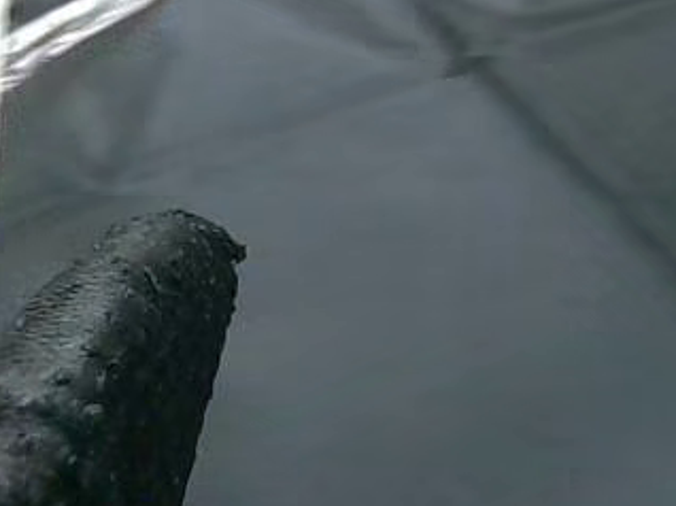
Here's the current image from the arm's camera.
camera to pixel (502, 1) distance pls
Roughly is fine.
269 millimeters
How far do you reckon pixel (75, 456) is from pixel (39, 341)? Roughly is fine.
10 millimeters
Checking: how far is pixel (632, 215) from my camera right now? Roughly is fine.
179 millimeters
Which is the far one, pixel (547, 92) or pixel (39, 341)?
pixel (547, 92)
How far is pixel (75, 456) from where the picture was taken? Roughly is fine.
67 millimeters
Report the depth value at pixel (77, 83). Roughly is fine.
291 millimeters
